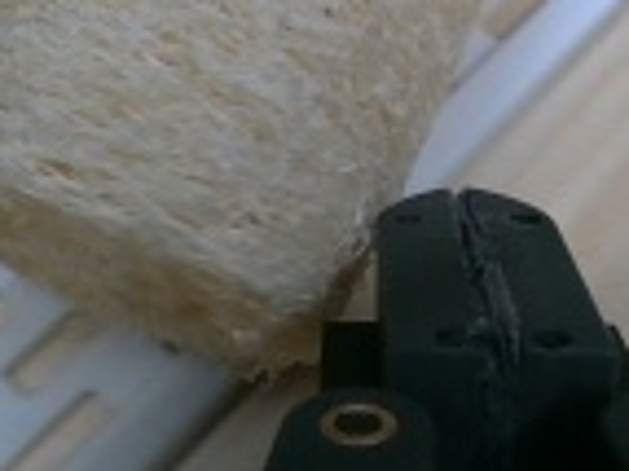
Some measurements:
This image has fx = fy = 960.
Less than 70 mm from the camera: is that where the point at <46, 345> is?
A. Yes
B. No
B.
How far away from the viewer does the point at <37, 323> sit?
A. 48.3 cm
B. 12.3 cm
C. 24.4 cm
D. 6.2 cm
B.
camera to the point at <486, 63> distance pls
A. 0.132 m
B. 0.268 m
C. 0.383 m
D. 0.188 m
A.
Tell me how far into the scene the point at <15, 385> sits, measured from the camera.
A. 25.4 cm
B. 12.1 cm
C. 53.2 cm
B.
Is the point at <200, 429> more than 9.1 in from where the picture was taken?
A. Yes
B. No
B.
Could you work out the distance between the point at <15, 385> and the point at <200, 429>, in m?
0.023 m
